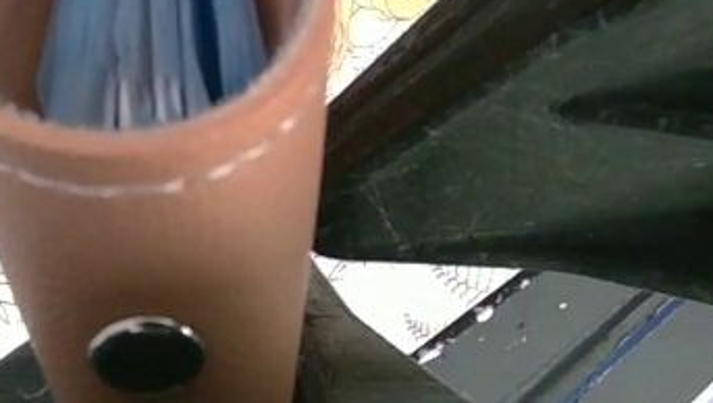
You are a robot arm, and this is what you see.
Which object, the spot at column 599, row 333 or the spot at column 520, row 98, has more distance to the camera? spot at column 599, row 333
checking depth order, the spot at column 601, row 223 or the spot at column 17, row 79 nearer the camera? spot at column 17, row 79
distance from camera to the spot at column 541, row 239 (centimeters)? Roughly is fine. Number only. 10
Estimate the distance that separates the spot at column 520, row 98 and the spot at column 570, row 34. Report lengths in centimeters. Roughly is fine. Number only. 1
